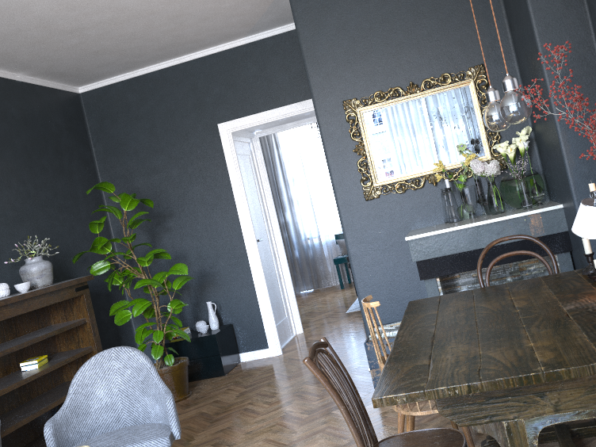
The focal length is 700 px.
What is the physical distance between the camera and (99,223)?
231 inches

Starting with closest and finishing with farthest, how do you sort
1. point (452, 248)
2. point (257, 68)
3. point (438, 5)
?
point (452, 248) → point (438, 5) → point (257, 68)

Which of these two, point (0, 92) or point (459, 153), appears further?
point (0, 92)

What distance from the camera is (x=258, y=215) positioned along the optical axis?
728 cm

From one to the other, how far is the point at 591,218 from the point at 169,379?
4.31m

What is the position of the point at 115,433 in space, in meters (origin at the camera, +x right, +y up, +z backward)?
(-0.92, -1.06, -3.55)

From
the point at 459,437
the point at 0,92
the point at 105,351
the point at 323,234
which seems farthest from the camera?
the point at 323,234

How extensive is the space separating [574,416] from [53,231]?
4.95 metres

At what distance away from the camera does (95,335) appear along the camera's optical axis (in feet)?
18.3

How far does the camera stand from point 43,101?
635 centimetres

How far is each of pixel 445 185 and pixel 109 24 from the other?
2797 millimetres

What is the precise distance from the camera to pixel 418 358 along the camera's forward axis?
2.40 metres

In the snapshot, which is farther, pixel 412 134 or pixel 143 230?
pixel 143 230

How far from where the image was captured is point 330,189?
11.1 m

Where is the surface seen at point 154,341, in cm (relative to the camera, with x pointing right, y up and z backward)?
(-119, -98, -583)

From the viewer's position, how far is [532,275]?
5041 mm

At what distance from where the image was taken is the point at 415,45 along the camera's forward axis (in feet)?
16.9

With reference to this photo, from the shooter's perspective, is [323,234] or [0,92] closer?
[0,92]

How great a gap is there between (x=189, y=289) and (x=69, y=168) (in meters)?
1.63

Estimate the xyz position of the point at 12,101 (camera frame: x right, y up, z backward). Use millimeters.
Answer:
(-2420, 1037, -5871)

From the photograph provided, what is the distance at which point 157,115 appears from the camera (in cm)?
684

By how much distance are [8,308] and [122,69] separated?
9.54 feet

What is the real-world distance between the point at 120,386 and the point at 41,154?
314 cm
